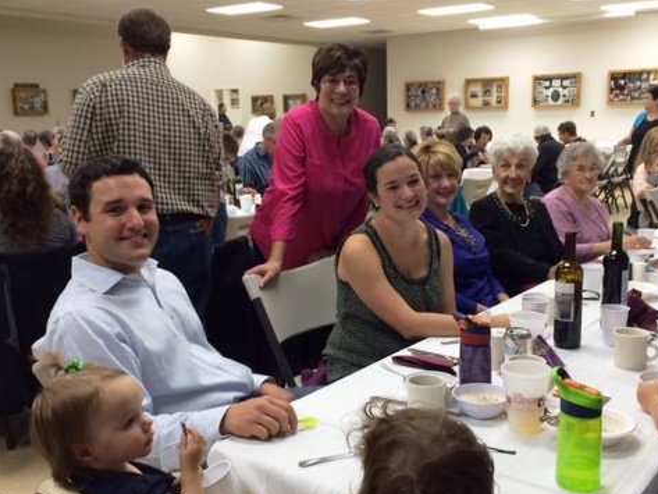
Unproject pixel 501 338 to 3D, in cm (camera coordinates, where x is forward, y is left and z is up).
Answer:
(179, -43, -23)

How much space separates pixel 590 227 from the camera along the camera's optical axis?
3.47 m

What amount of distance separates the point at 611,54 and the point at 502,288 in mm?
11181

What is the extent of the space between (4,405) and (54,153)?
5950 mm

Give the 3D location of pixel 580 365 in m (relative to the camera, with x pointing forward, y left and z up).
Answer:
(1.78, -0.63, -0.30)

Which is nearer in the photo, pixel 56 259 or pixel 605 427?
pixel 605 427

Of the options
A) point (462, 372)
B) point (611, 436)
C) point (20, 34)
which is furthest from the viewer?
point (20, 34)

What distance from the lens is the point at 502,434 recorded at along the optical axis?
1.40 meters

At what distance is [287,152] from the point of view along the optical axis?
9.49 feet

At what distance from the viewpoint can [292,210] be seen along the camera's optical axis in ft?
9.42

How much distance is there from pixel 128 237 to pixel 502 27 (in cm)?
1299

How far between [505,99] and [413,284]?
1243 centimetres

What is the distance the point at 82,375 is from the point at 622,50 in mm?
13108

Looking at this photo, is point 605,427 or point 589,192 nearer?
point 605,427

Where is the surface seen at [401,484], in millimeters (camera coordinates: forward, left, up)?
(910, -92, -302)

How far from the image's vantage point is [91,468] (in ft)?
4.19

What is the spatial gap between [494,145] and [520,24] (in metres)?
10.9

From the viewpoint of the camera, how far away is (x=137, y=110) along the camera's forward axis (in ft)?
8.97

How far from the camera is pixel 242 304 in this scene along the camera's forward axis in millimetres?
2926

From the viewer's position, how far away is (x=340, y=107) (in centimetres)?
282

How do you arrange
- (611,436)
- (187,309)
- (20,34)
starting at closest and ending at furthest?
(611,436) < (187,309) < (20,34)

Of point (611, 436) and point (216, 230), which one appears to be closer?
point (611, 436)

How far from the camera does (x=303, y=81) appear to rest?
16.5m
